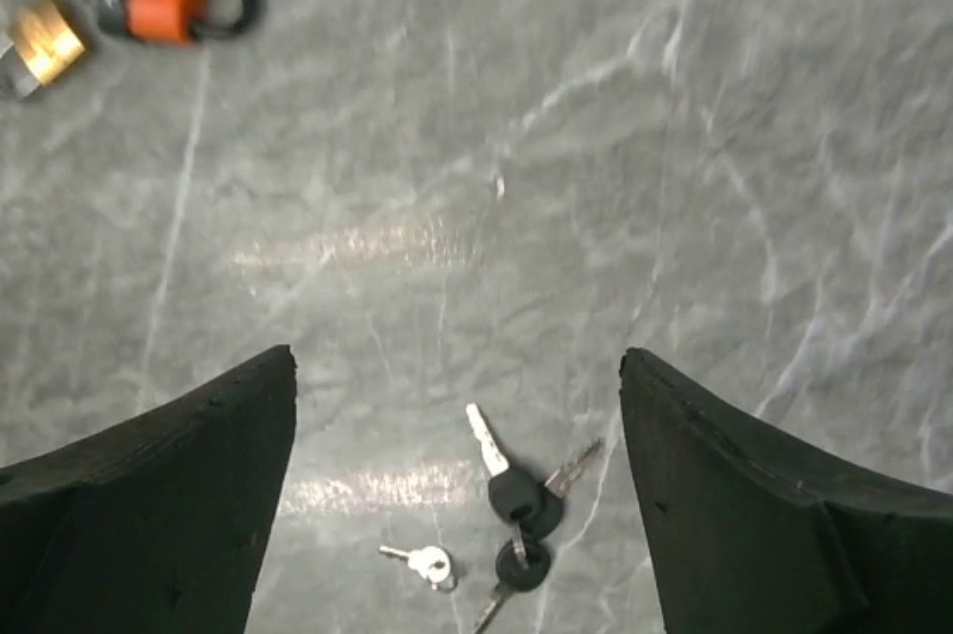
<question>To keep clear of the brass padlock, should the operator jog the gripper to the right or left, as seen in the camera image?
A: right B: left</question>
<answer>A: right</answer>
<question>If the two objects switched spots, which would shift left in the camera's view, the key at (520, 580) or the brass padlock?
A: the brass padlock B: the key</question>
<answer>B: the key</answer>
